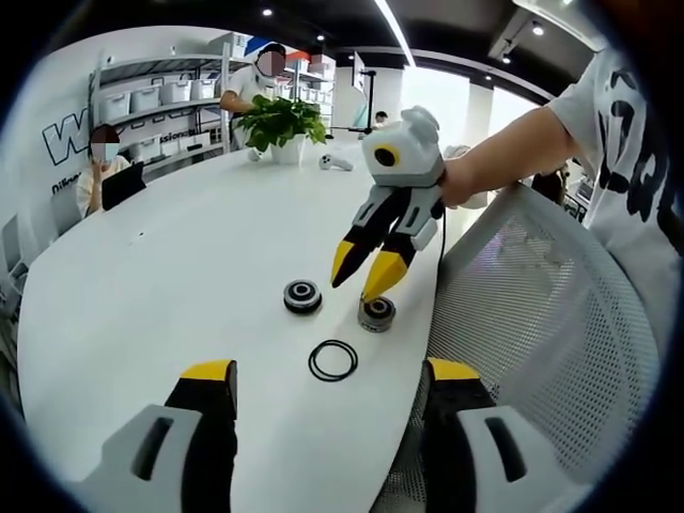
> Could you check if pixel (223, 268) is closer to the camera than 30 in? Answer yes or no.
Yes
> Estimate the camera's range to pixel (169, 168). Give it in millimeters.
Roughly 1892 mm.
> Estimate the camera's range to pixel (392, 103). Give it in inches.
Roughly 164.8 in.
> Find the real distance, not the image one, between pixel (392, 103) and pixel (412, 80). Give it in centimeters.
approx 77.7 cm
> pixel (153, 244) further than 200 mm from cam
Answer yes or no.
Yes
